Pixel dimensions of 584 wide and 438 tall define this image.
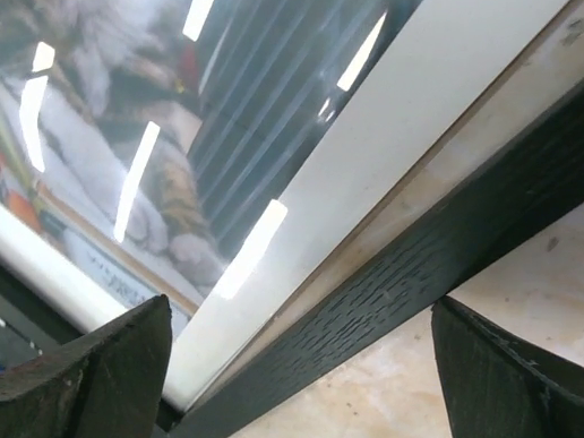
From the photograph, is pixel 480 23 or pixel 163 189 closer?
pixel 480 23

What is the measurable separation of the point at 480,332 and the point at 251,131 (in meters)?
0.093

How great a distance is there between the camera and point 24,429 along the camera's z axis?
7.1cm

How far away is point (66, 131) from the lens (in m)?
0.198

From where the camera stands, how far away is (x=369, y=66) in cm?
13.2

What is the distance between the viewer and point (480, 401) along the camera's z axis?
4.03 inches

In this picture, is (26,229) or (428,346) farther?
(26,229)

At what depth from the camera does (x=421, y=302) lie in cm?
16.3

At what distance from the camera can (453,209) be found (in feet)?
0.462

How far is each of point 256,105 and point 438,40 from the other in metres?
0.058

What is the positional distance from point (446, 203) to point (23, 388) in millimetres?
112

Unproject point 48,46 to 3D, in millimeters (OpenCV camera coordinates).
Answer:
(-87, -61, 179)

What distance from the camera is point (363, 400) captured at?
204 millimetres

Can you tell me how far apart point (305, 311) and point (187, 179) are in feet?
0.223

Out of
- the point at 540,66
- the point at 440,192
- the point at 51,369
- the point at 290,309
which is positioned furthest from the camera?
the point at 290,309

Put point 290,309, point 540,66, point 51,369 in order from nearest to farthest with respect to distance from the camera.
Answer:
point 51,369
point 540,66
point 290,309

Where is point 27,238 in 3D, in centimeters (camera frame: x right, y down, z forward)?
(-13.5, 1.0, 25.5)

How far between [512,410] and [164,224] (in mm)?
151

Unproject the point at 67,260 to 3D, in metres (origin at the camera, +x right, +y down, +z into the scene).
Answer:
(-0.112, 0.021, 0.249)

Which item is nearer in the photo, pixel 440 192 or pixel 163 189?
pixel 440 192

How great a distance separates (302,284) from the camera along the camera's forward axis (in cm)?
18.6

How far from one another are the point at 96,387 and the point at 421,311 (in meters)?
0.110

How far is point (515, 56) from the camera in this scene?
11.5cm
